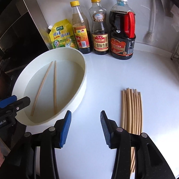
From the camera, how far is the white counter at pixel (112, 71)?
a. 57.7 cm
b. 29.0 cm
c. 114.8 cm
b.
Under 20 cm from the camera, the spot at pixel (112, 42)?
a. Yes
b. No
b.
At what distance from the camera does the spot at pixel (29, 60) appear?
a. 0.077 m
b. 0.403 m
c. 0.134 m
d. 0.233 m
b.
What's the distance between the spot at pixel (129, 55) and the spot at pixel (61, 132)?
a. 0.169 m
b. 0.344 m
b.
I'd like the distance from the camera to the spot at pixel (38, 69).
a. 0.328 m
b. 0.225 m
a.
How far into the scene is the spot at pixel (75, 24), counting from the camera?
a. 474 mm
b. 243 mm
b.
